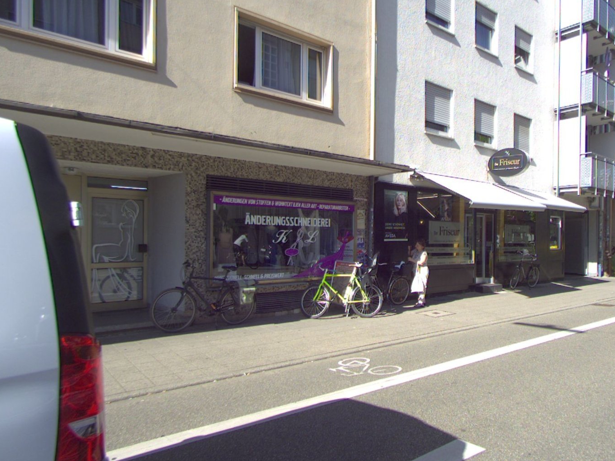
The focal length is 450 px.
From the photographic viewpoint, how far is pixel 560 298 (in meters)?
11.8

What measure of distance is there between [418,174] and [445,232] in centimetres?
181

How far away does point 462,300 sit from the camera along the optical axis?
36.5 feet

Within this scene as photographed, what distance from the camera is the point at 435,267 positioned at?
11581 mm

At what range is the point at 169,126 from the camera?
7733mm

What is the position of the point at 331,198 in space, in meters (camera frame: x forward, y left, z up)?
(9.52, -0.50, 0.65)

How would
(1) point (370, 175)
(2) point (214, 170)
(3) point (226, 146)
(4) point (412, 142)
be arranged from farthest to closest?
(4) point (412, 142), (1) point (370, 175), (2) point (214, 170), (3) point (226, 146)

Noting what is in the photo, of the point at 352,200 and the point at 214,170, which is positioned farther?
the point at 352,200

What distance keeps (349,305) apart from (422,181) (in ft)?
14.4

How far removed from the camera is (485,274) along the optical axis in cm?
1374

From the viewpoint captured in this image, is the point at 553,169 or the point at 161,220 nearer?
the point at 161,220

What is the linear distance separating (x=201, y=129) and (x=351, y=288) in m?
4.00

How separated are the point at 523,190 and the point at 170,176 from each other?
1007cm

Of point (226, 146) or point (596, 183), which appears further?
point (596, 183)

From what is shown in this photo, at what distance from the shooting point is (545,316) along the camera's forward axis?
913 cm

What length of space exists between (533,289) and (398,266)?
5.78 meters

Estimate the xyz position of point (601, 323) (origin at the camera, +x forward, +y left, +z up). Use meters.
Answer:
(8.26, -5.68, -1.73)

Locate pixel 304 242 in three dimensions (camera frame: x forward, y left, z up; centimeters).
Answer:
(997, 5, -27)

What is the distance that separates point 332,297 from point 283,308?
997 mm

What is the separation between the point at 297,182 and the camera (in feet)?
30.3

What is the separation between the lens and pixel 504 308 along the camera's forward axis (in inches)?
400

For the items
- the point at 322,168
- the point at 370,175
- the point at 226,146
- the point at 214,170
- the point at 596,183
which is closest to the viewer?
the point at 226,146

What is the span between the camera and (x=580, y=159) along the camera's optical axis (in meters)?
15.1
